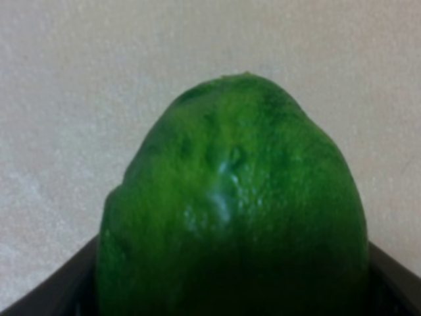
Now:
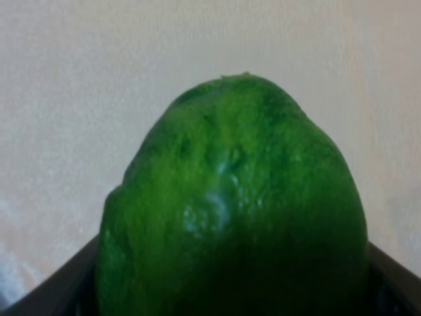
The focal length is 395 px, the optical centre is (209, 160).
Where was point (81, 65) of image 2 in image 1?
out of view
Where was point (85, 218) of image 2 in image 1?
out of view
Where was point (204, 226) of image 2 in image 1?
moved
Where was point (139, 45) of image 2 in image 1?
out of view
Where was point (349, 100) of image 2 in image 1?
out of view
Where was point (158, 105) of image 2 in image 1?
[122, 26]
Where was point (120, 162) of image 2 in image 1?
[51, 128]
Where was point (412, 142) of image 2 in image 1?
out of view
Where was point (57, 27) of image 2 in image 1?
out of view
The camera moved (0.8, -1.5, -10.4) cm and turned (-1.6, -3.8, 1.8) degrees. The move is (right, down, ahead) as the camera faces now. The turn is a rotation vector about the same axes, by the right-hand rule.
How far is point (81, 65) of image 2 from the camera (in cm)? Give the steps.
In image 1: out of view, so can't triangulate
Depth ≈ 23.8 cm
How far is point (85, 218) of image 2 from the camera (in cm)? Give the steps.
In image 1: out of view, so can't triangulate
Depth ≈ 26.0 cm
